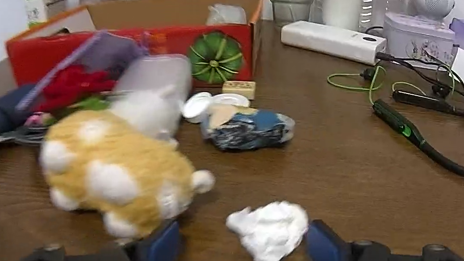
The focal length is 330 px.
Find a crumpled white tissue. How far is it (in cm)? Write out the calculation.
Pixel: (270, 234)
Opposite edges: (244, 248), (299, 205)
Apparent span = √((299 − 244)² + (248 − 205)²) = 70 px
Actual span ≈ 3.9 cm
Distance from the camera = focal length × actual span / apparent span = 330 × 3.9 / 70 = 18.4 cm
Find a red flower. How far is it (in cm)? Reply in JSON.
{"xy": [78, 89], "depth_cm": 19.9}
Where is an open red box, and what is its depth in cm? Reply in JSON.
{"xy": [173, 40], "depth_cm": 33.1}
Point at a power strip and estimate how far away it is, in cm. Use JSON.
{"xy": [332, 40], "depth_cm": 44.4}
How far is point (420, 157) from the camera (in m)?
0.254
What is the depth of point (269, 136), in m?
0.255
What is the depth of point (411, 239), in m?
0.184
